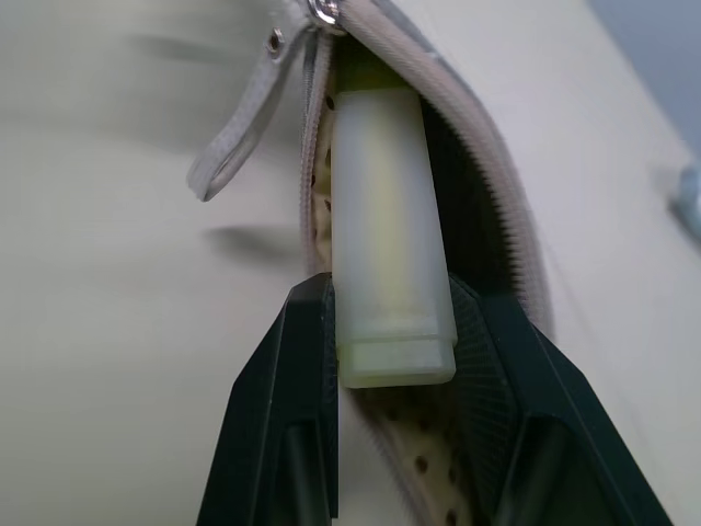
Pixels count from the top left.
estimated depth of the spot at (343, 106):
10.7 centimetres
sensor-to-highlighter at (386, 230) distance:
8.9 centimetres
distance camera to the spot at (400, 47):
8.8 centimetres
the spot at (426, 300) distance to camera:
8.2 centimetres
